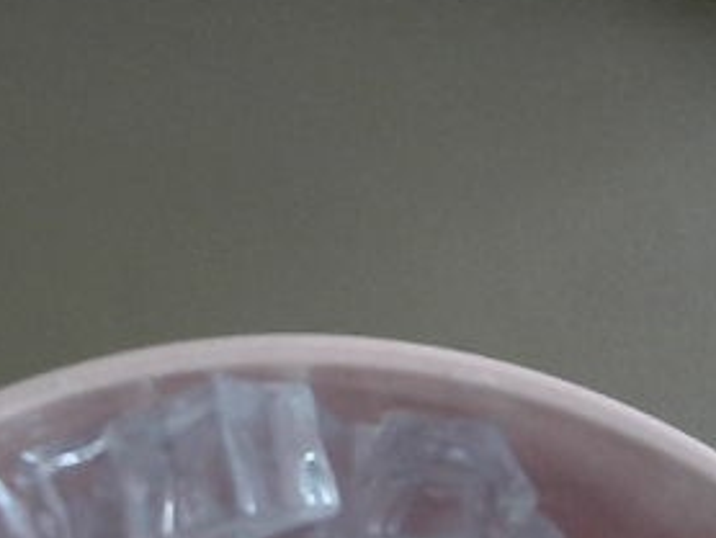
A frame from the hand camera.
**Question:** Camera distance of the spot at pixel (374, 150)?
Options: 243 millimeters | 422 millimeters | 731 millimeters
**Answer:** 243 millimeters

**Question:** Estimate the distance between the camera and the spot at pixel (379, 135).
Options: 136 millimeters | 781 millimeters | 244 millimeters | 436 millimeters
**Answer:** 244 millimeters

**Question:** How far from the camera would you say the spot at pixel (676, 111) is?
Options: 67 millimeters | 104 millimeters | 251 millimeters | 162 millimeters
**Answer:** 251 millimeters

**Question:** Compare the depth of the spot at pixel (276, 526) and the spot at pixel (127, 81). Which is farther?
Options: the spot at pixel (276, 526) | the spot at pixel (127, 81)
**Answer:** the spot at pixel (127, 81)

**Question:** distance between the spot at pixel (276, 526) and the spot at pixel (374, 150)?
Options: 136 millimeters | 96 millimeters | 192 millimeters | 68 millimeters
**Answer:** 96 millimeters

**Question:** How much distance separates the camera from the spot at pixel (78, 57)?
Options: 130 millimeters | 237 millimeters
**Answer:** 237 millimeters

